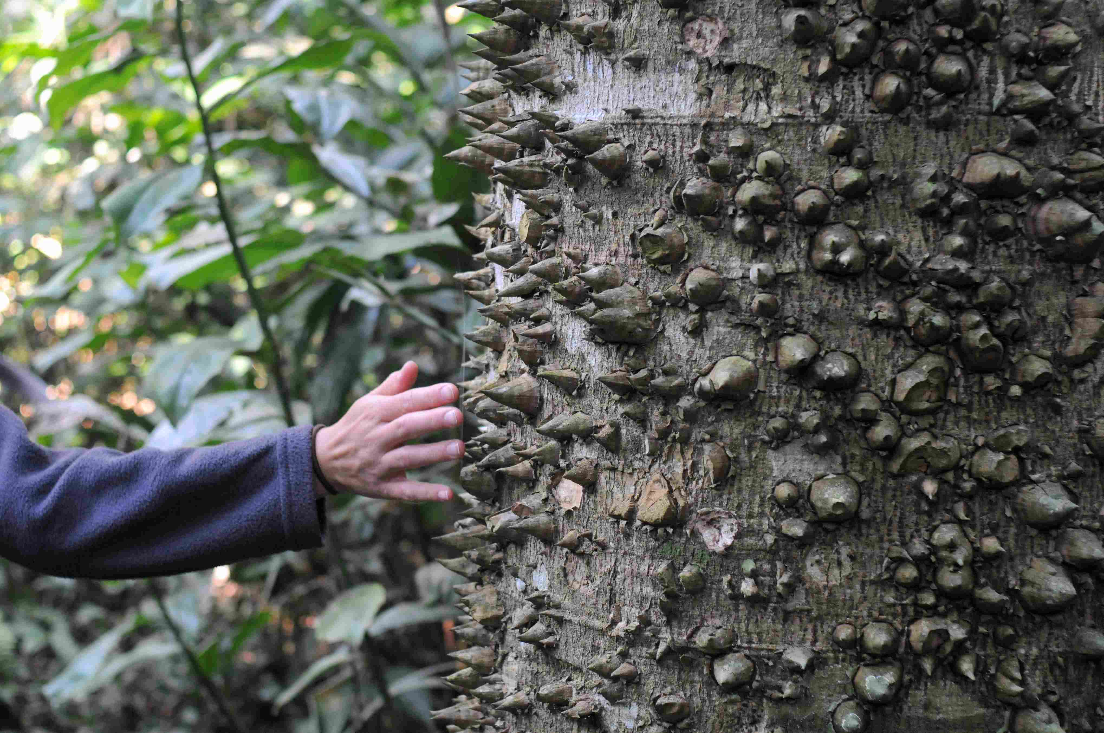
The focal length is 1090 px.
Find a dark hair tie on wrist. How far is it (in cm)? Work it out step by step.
Location: (317, 465)
Opposite edges: (311, 430), (328, 492)
Size in the image = sqrt((328 - 311)^2 + (492 - 430)^2) = 64 px
Real size: about 6.3 cm
Distance = focal length * real size / size in the image = 1090 * 6.3 / 64 = 107.3 cm
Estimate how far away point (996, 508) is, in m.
0.773
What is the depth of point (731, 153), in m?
0.798
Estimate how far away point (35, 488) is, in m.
1.085
